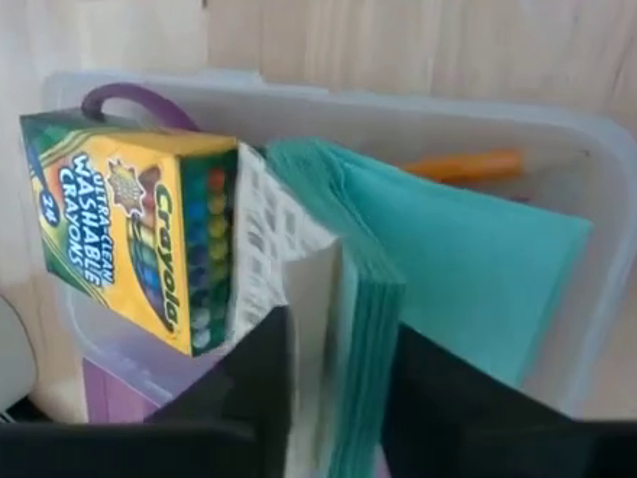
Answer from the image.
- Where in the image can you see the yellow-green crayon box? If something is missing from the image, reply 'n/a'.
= (132, 231)
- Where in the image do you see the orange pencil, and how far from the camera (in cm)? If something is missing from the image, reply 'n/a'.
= (465, 165), 14 centimeters
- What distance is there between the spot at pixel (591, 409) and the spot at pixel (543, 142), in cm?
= 8
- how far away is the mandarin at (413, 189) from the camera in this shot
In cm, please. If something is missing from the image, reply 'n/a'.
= n/a
